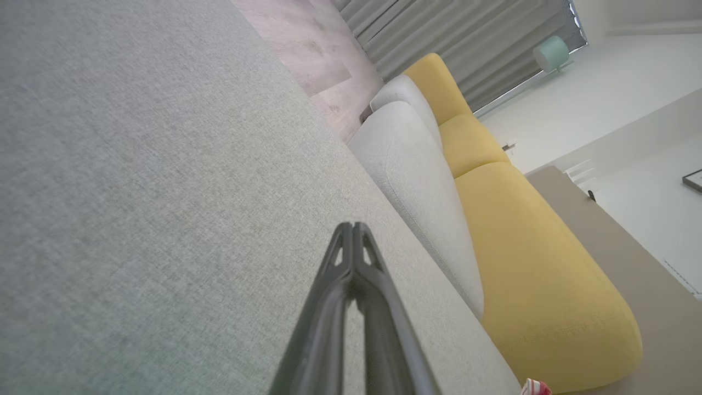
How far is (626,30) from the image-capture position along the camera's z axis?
235.8cm

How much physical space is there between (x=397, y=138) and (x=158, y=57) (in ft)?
2.363

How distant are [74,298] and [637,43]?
359.2 cm

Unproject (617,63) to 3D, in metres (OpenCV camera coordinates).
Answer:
(2.211, -1.203, 2.077)

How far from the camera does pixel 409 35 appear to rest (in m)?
3.050

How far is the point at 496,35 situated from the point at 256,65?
3.580m

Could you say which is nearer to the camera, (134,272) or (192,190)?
(134,272)

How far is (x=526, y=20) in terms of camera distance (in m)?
2.762

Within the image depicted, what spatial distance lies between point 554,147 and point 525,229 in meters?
1.160

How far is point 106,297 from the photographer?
0.101 m

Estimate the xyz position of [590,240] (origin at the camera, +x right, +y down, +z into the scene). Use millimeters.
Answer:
(1043, 135, 1123)

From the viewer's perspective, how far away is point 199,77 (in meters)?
0.197

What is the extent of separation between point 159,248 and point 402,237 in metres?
0.297

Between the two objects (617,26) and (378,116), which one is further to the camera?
(617,26)

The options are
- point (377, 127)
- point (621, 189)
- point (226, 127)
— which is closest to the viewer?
point (226, 127)

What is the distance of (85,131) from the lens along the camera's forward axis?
0.392 ft

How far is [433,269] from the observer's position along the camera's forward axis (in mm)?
422

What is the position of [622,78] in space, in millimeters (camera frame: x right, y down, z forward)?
(2021, -968, 1872)

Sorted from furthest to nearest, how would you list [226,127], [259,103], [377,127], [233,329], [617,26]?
[617,26] → [377,127] → [259,103] → [226,127] → [233,329]

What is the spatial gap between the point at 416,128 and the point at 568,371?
94.3cm

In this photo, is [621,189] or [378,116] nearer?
[378,116]

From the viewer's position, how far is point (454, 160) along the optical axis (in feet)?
5.867

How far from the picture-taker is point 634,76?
179.0cm
